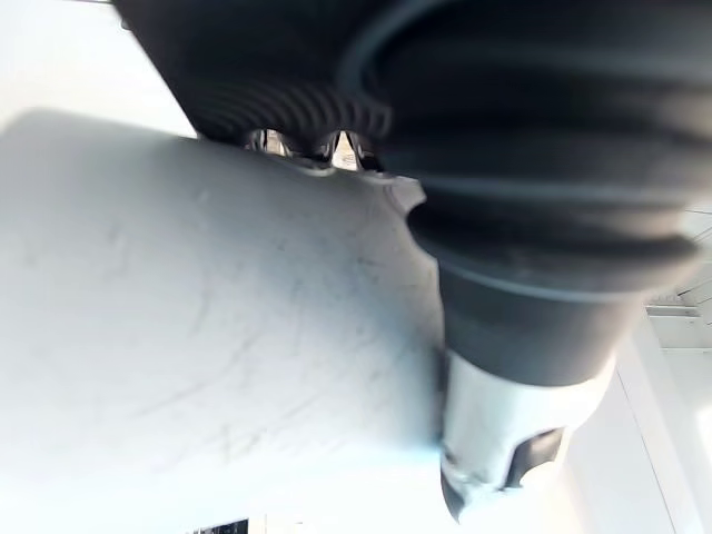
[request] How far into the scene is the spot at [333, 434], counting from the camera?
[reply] roughly 73 mm
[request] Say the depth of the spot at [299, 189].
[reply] roughly 77 mm
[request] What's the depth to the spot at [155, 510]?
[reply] roughly 63 mm
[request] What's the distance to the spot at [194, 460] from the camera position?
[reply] roughly 63 mm
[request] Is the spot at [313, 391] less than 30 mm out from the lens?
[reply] no
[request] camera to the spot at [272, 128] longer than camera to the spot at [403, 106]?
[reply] yes
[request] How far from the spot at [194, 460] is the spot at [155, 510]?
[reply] roughly 13 mm
